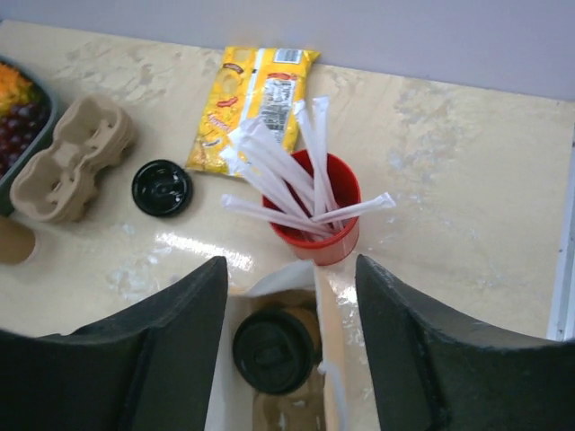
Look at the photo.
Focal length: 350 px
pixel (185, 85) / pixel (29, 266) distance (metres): 0.40
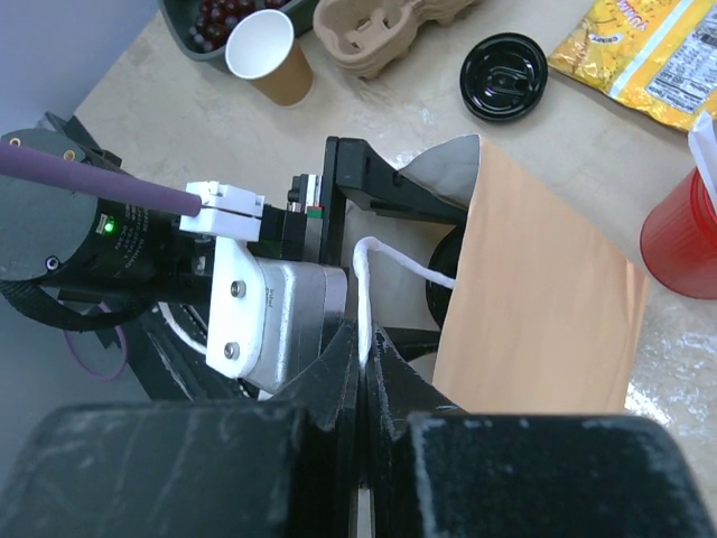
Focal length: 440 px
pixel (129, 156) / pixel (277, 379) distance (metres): 0.66
